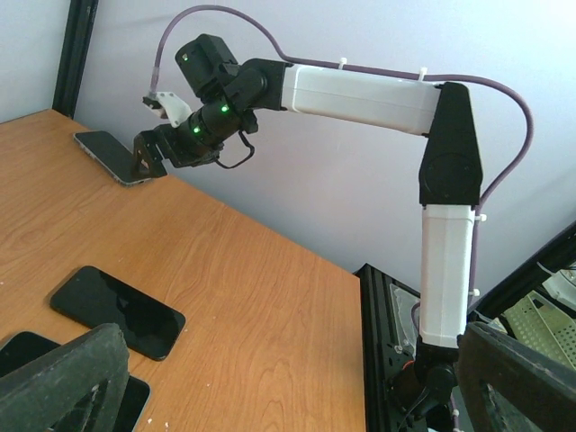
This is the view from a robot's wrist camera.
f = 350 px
### depth of the surface at (256, 153)
In m, please. A rough figure will do.
approx. 0.71 meters

### how far between the surface at (83, 101) and the surface at (487, 175)
In m, please. A rough figure will do.
approx. 0.82 meters

### What's the distance from my viewpoint to the surface at (304, 234)? In m, please. A rough figure will do.
approx. 0.79 meters

### How much is the distance from the surface at (256, 153) to the surface at (462, 107)? In m, please. A rough figure will do.
approx. 0.44 meters

### how far is the surface at (352, 234) from the surface at (320, 133) in real life
In m, please. A rough figure will do.
approx. 0.24 meters

### what depth is the surface at (352, 234) at
In m, please. A rough figure will do.
approx. 0.78 meters

### Can you see whether the surface at (83, 101) or the surface at (462, 107) is farther from the camera?
the surface at (83, 101)

